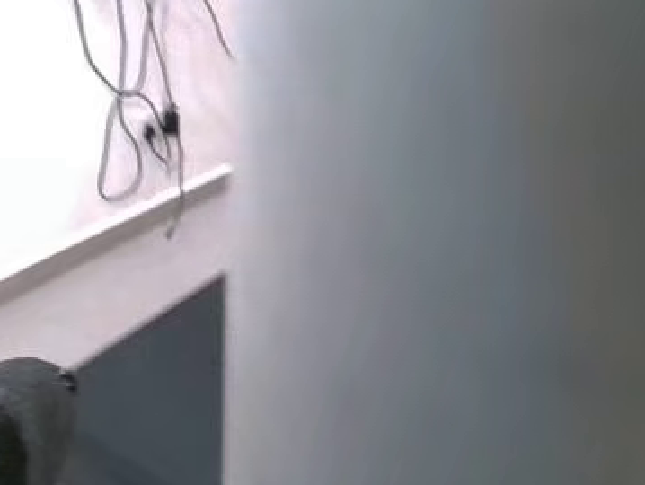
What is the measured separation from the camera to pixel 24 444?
0.07 metres

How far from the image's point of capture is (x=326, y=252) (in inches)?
1.80

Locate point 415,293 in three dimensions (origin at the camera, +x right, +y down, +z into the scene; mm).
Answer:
(5, 3, 43)

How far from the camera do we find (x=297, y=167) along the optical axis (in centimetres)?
4.8

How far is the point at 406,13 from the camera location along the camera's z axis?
56 millimetres

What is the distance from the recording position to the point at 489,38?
53 millimetres

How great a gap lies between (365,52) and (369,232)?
18 millimetres

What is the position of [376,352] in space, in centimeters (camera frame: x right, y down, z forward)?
(0.3, 0.7, 4.6)

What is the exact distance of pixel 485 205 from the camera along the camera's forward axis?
0.04 meters

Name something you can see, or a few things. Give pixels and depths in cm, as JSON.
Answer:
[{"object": "white tube", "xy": [507, 302], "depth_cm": 4.3}]

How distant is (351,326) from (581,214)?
0.048ft

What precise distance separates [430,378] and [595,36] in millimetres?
26

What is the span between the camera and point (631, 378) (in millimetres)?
45

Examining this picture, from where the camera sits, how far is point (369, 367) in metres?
0.05
